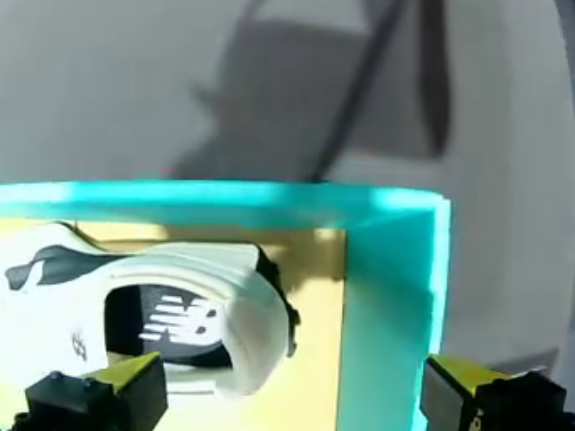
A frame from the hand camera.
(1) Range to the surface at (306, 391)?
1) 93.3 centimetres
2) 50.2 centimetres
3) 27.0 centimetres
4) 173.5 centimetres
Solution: 3
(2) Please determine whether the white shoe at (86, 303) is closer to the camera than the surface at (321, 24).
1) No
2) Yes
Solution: 2
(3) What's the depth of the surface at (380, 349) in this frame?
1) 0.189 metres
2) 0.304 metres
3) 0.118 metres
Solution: 1
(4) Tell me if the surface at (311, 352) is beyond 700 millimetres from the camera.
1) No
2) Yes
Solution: 1
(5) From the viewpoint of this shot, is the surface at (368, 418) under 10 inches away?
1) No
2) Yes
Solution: 2
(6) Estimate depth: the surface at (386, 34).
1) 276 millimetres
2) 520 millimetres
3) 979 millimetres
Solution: 1
